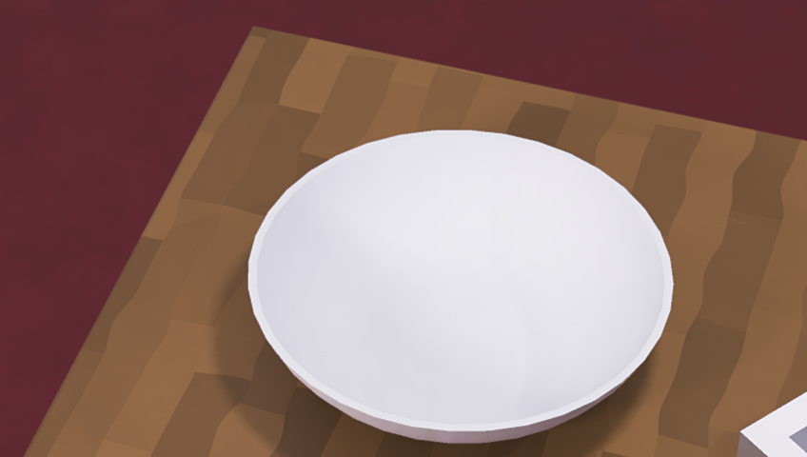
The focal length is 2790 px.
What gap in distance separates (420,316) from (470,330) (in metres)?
0.020

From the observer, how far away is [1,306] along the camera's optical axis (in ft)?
7.041

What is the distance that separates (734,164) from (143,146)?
121.5cm

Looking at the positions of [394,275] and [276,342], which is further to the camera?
[394,275]

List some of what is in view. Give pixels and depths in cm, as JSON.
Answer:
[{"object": "bowl", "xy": [460, 285], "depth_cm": 105.8}]

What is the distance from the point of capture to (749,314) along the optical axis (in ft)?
3.460

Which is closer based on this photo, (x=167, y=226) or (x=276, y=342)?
(x=276, y=342)

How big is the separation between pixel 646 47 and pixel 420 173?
1.330 meters

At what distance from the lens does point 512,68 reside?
235.6cm

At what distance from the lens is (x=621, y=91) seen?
233.6cm

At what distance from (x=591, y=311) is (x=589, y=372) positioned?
33mm

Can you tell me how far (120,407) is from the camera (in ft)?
3.334

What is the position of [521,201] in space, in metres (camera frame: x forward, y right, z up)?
(1.069, 0.045, 0.010)

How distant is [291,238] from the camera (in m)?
1.042

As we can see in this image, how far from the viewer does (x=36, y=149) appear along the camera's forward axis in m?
2.274

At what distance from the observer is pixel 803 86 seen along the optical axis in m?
2.344

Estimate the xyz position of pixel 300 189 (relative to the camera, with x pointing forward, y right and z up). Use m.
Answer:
(1.045, -0.039, 0.014)
